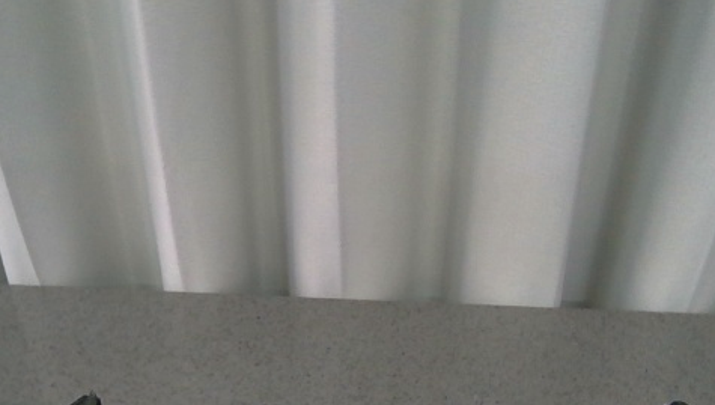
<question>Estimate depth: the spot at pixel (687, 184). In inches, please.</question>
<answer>The image puts the spot at pixel (687, 184) at a depth of 23.2 inches.</answer>
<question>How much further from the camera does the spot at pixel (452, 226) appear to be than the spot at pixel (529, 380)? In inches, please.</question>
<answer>The depth gap between the spot at pixel (529, 380) and the farther spot at pixel (452, 226) is 4.3 inches.</answer>
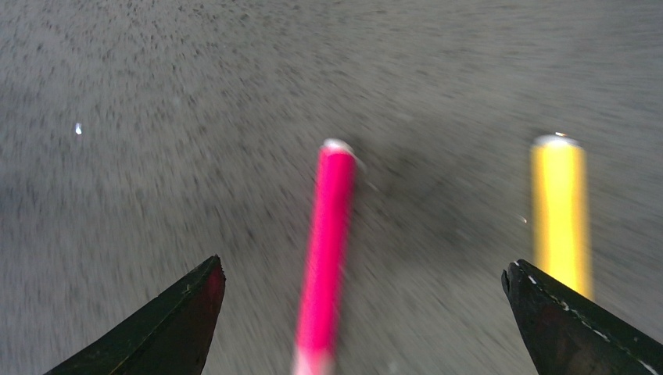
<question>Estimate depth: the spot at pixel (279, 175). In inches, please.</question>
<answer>The image puts the spot at pixel (279, 175) at a depth of 7.0 inches.</answer>
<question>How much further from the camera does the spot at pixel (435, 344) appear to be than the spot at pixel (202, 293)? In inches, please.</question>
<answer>The depth gap between the spot at pixel (202, 293) and the farther spot at pixel (435, 344) is 2.7 inches.</answer>
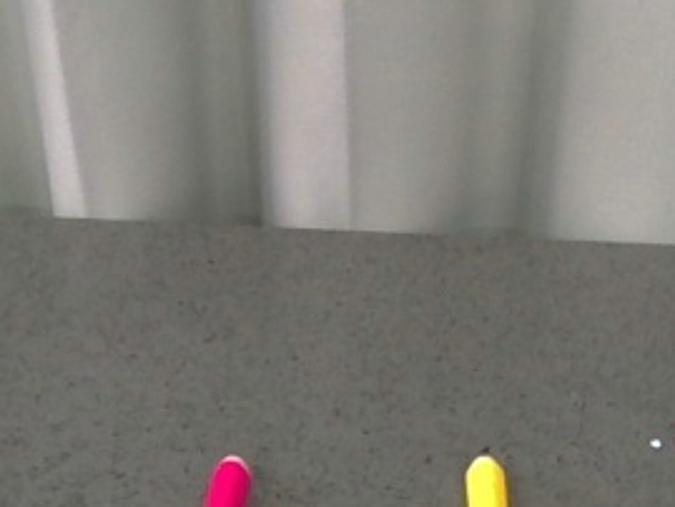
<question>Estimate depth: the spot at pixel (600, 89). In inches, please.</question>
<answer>The image puts the spot at pixel (600, 89) at a depth of 24.0 inches.</answer>
